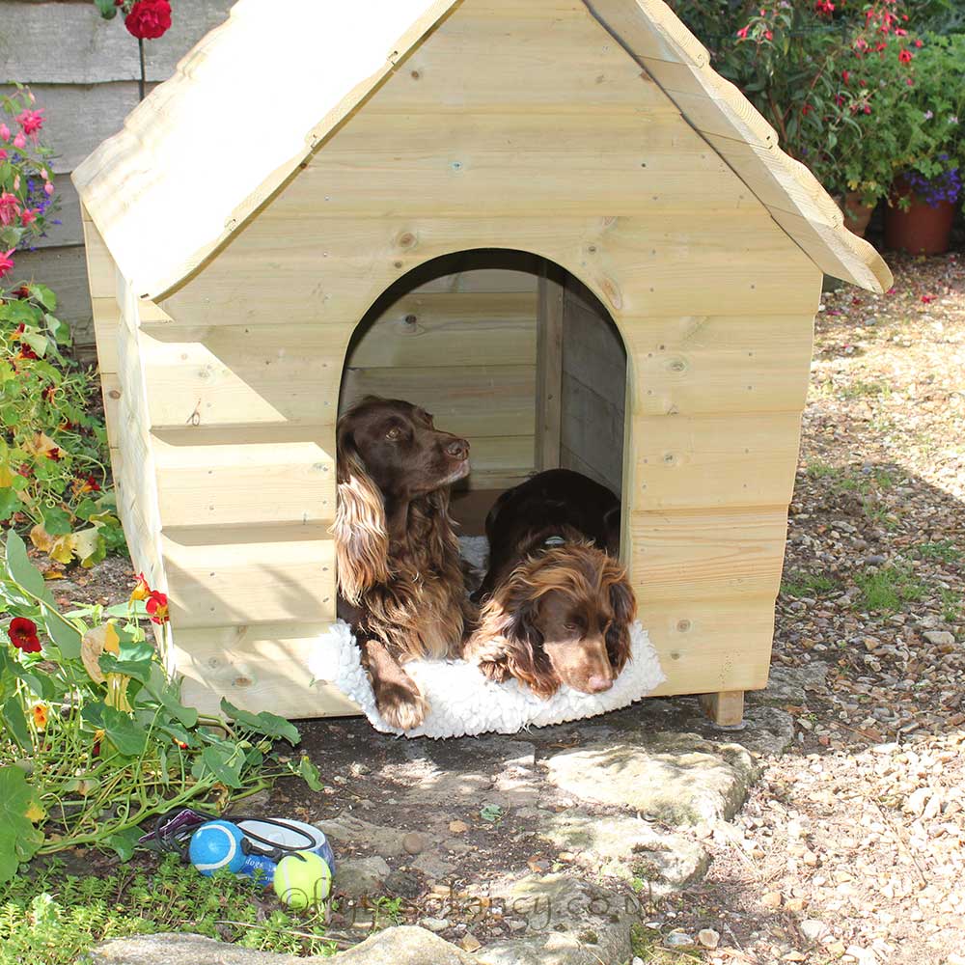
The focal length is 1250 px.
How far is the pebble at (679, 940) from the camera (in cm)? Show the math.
Opposite edges: (665, 936), (693, 946)
Actual size ≈ 7.0 cm
Size in pixels = √((693 − 665)² + (946 − 936)²) = 30 px
Distance from the camera = focal length × actual size / size in pixels = 1250 × 7.0 / 30 = 291.7 cm
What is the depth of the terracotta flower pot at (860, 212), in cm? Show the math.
Opposite edges: (858, 193), (858, 236)
Actual size ≈ 31.7 cm
Size in pixels = 236 − 193 = 43 px
Distance from the camera = focal length × actual size / size in pixels = 1250 × 31.7 / 43 = 921.5 cm
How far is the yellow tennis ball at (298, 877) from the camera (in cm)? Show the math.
Opposite edges: (272, 881), (332, 881)
Actual size ≈ 14.1 cm
Size in pixels = 332 − 272 = 60 px
Distance from the camera = focal length × actual size / size in pixels = 1250 × 14.1 / 60 = 293.8 cm
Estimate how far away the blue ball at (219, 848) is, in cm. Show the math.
Opposite edges: (188, 851), (242, 851)
Actual size ≈ 13.1 cm
Size in pixels = 242 − 188 = 54 px
Distance from the camera = focal length × actual size / size in pixels = 1250 × 13.1 / 54 = 303.2 cm
